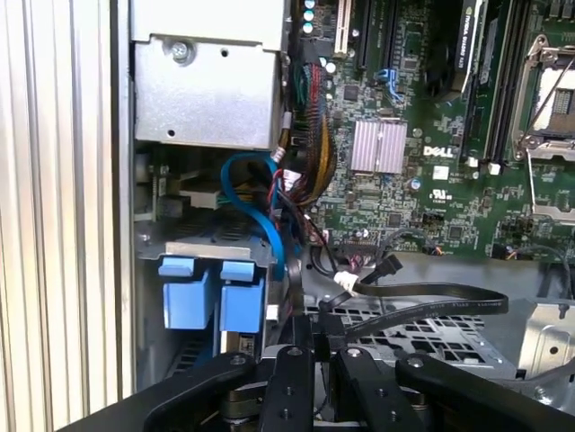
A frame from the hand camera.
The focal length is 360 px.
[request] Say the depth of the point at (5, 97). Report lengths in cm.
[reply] 30.2 cm
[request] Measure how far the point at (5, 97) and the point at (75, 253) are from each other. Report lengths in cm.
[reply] 14.8 cm
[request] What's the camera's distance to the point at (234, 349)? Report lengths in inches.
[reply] 7.8 in
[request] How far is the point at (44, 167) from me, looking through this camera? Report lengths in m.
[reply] 0.325 m
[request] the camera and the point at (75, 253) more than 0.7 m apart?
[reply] no
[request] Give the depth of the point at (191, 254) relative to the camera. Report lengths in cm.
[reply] 18.4 cm
